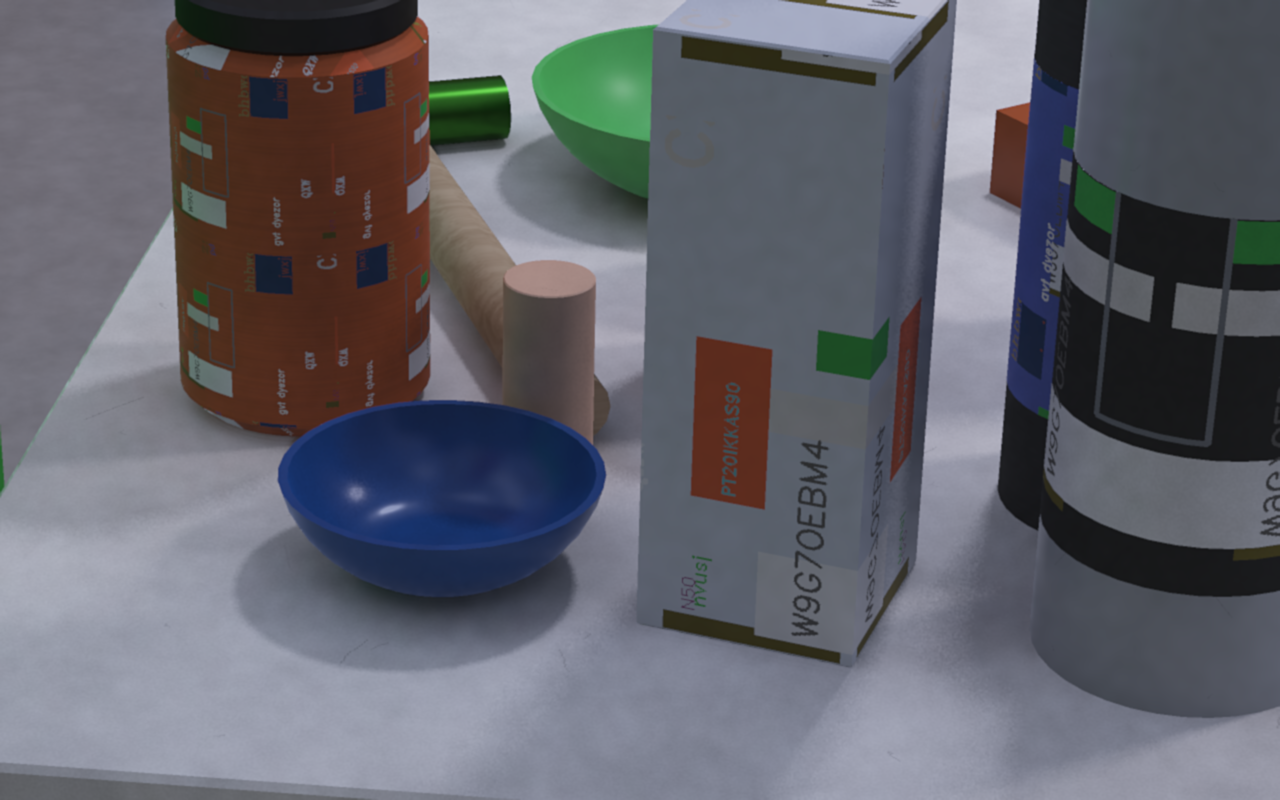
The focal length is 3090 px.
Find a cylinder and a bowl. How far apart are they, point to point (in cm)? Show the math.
Cylinder: at (550, 341), depth ≈ 98.2 cm
Bowl: at (441, 493), depth ≈ 98.9 cm
Offset in the image plane ≈ 6.0 cm
Depth offset = 98.9 - 98.2 = 0.7 cm
Total distance = √(offset in the image plane² + depth offset²) = √(6.0² + 0.7²) = 6.0 cm
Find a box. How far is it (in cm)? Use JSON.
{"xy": [789, 315], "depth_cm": 87.0}
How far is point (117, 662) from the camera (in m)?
0.904
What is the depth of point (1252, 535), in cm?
86.6
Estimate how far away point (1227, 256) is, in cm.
82.9
